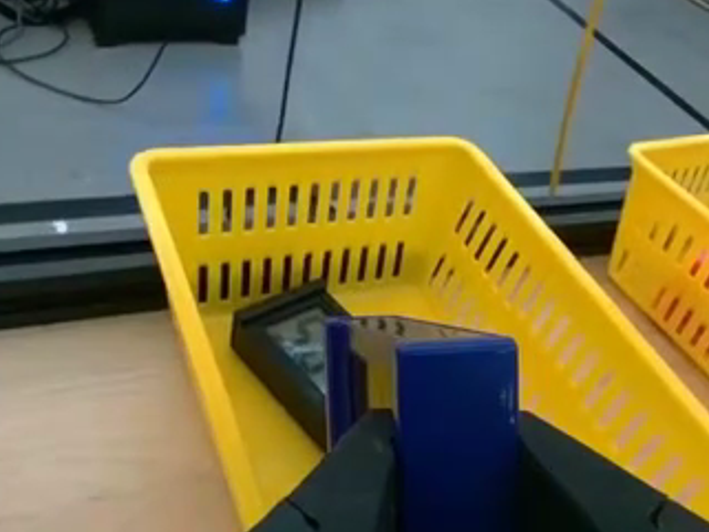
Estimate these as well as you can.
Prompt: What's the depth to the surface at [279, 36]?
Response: 244.8 cm

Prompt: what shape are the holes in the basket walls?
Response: They're narrow, elongated slots lined up in rows.

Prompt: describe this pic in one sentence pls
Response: A gripper with dark blue tips is over a yellow plastic basket holding a black rectangular device with a display, with another yellow basket off to the right.

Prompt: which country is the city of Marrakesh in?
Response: Morocco

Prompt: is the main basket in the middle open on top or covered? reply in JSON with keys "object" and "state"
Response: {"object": "basket", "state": "open"}

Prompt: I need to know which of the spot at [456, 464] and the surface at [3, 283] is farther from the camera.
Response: The surface at [3, 283]

